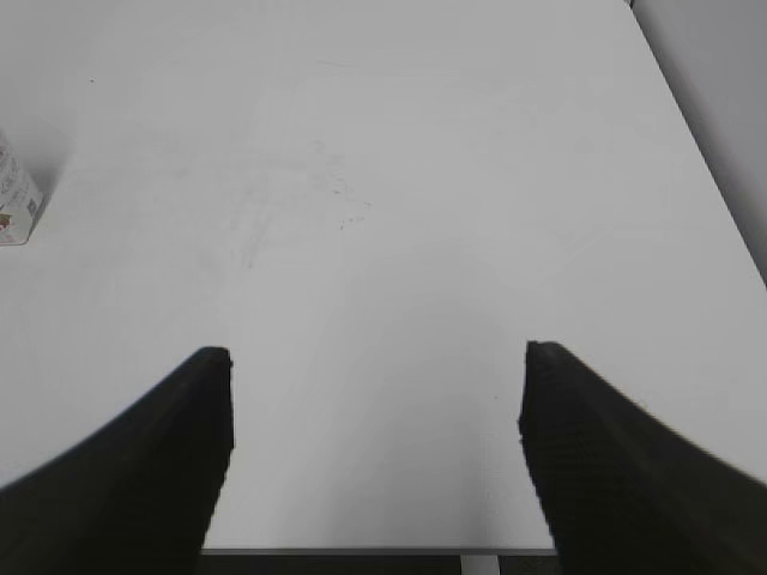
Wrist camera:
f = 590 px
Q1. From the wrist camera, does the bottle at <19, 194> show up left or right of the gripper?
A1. left

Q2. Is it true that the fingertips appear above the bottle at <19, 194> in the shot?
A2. No.

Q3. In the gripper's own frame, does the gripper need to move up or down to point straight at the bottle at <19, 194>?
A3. It's down in the gripper's frame.

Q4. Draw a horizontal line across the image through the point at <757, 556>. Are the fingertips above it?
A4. Yes.

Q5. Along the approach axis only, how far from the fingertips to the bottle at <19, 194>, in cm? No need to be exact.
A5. I'd say 32 cm.

